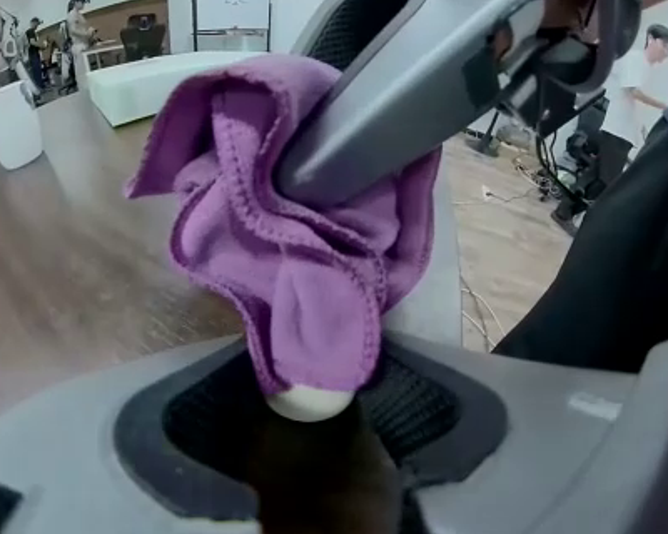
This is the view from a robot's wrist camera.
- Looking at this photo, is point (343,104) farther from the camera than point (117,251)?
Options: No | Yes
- No
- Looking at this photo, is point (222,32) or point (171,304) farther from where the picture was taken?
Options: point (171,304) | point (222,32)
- point (222,32)
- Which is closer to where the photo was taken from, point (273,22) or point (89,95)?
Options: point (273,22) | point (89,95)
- point (89,95)
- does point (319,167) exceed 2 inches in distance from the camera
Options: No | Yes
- Yes
